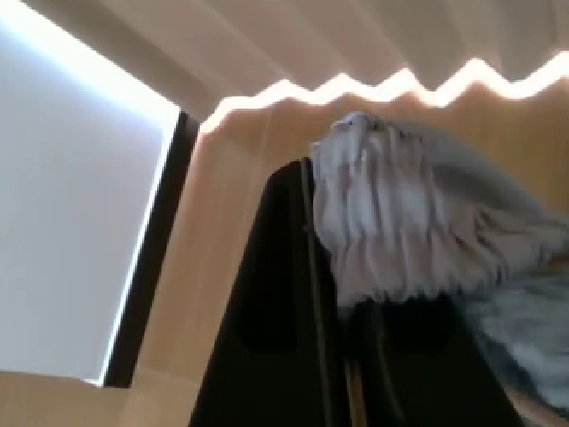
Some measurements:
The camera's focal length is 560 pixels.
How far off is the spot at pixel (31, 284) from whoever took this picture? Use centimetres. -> 132.2 centimetres.
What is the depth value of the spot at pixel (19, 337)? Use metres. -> Estimated at 1.301 metres.
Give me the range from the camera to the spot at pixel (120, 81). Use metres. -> 1.515 metres or so.
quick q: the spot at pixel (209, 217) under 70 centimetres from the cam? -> Nope.
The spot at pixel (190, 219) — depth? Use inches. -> About 63.8 inches from the camera.
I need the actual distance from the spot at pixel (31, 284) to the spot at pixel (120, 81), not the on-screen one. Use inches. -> Approximately 23.1 inches.
